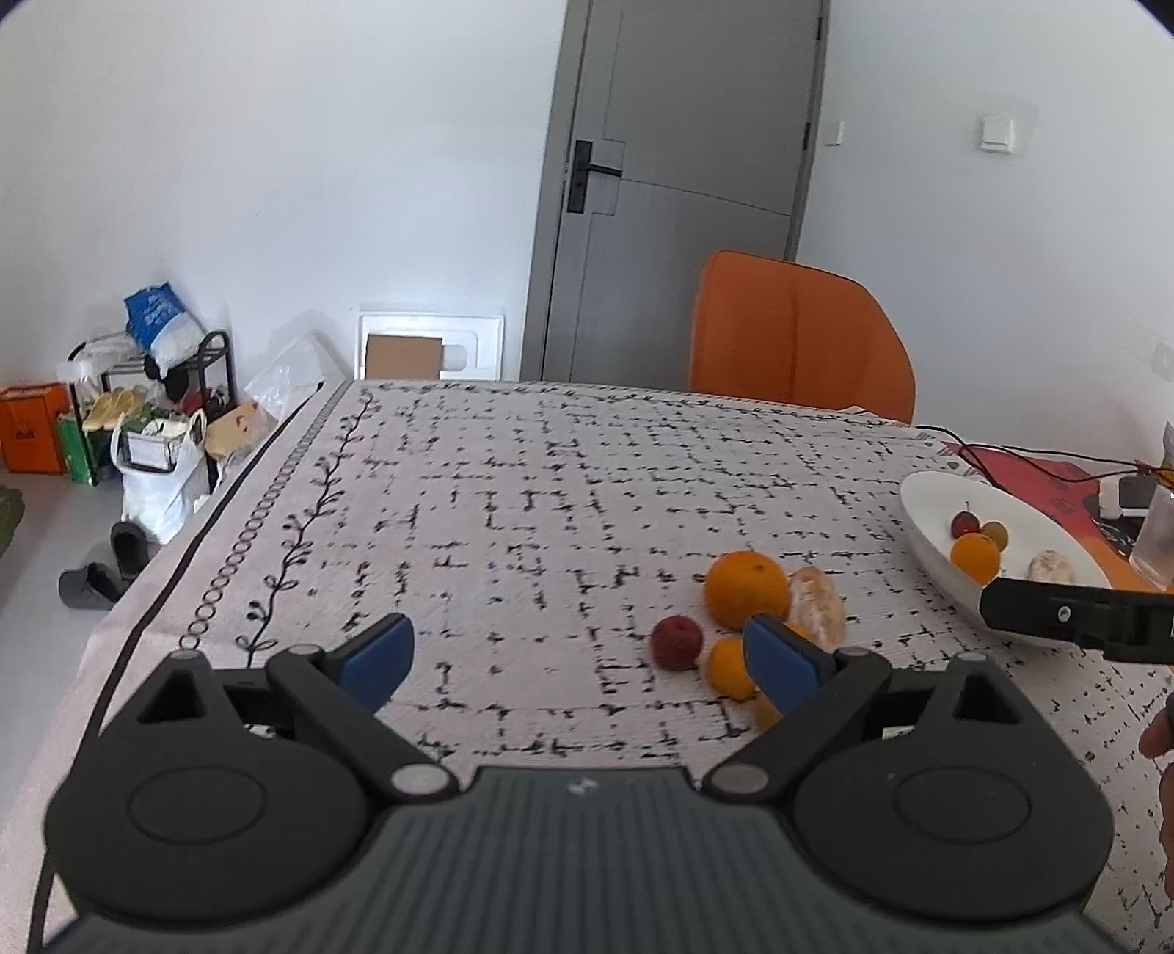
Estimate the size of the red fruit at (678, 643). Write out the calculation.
True size ≈ 2.4 cm
Edges: (649, 643), (704, 643)
Size in the image = 704 − 649 = 55 px
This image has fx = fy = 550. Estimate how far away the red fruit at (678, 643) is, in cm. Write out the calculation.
Depth = focal length × true size / size in the image = 550 × 2.4 / 55 = 24.0 cm
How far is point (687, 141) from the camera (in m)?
1.425
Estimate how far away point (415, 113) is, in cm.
127.8
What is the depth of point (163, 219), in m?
1.234
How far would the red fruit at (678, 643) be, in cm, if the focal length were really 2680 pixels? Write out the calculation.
Depth = focal length × true size / size in the image = 2680 × 2.4 / 55 = 116.9 cm
